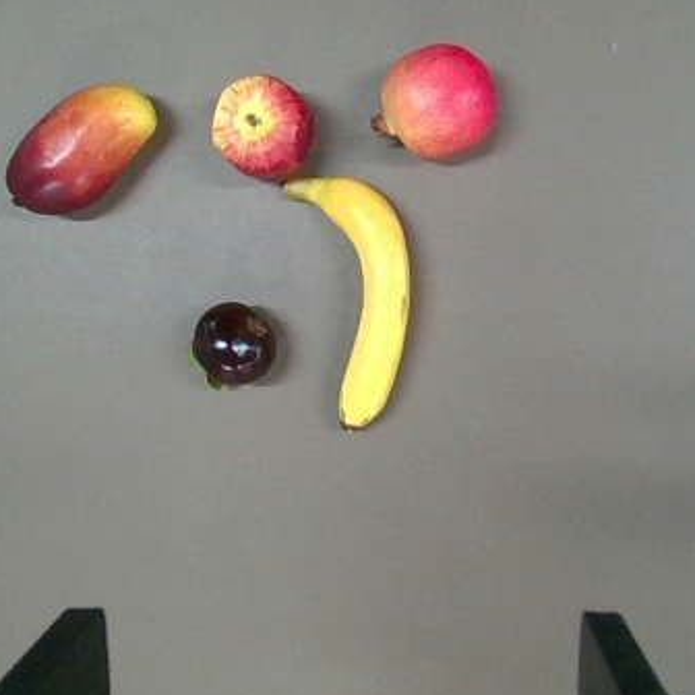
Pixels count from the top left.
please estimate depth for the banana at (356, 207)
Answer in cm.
57.1
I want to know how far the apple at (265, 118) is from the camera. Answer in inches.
21.2
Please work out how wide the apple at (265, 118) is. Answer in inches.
2.7
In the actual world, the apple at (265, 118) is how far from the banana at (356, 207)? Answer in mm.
87
